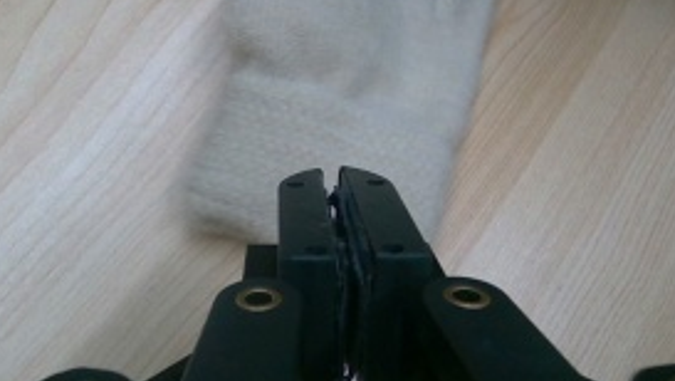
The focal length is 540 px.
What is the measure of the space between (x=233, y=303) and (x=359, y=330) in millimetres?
22

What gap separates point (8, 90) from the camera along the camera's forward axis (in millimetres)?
164

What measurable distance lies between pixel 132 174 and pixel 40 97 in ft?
0.130

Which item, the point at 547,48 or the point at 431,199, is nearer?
the point at 431,199

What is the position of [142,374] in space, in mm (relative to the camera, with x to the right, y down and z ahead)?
(-54, 51, 142)

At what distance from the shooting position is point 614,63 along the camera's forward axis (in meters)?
0.223

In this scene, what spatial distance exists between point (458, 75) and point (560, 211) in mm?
60

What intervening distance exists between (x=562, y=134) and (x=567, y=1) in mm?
62

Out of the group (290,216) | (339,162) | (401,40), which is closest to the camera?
(290,216)

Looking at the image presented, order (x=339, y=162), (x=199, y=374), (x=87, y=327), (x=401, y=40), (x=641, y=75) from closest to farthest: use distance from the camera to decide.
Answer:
(x=199, y=374) → (x=87, y=327) → (x=339, y=162) → (x=401, y=40) → (x=641, y=75)

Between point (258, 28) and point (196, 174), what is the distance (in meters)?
0.053

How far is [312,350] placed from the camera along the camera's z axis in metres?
0.083

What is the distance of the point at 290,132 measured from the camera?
0.578 ft

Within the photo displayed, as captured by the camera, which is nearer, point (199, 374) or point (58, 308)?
point (199, 374)

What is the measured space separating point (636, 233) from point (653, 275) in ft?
0.050

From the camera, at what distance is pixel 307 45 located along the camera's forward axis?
0.181m

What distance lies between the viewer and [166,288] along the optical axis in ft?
0.501

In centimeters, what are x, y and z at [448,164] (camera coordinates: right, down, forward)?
(3.8, -0.9, 18.9)

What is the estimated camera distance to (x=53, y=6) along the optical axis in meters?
0.179

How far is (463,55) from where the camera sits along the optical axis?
207mm

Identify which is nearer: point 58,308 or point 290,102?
point 58,308

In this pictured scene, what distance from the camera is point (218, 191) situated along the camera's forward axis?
0.165m

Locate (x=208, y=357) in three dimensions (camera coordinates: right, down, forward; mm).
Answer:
(-16, 20, 63)
